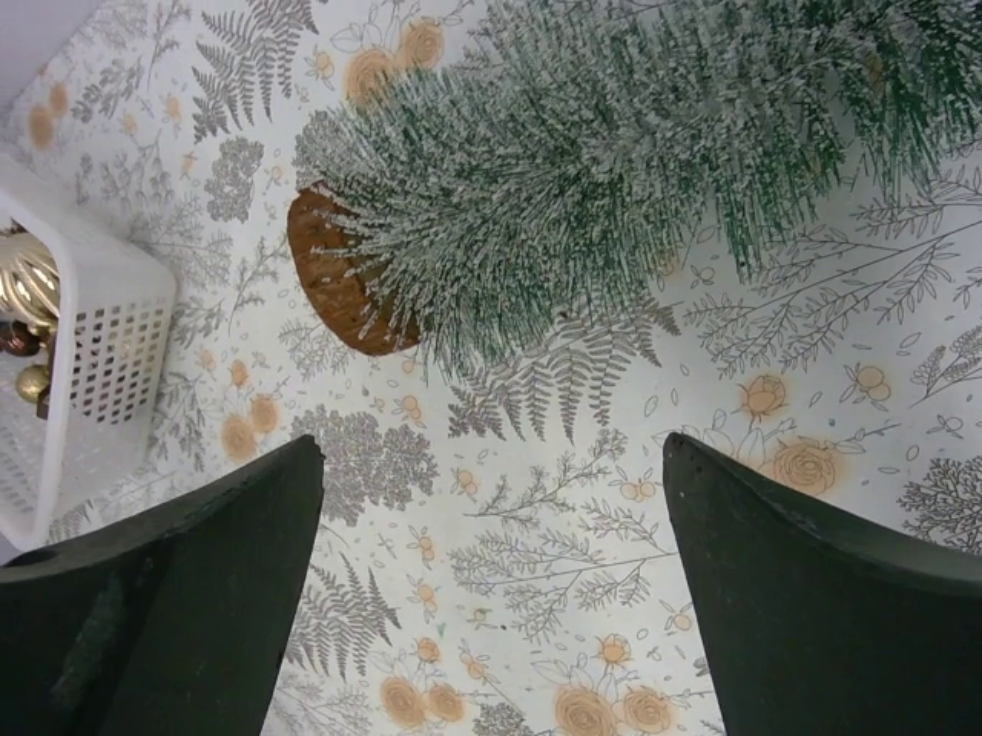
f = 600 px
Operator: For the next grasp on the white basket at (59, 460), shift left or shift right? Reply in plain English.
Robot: Should be left.
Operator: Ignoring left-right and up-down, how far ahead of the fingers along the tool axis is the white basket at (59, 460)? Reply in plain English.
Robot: 14.5 centimeters in the pointing direction.
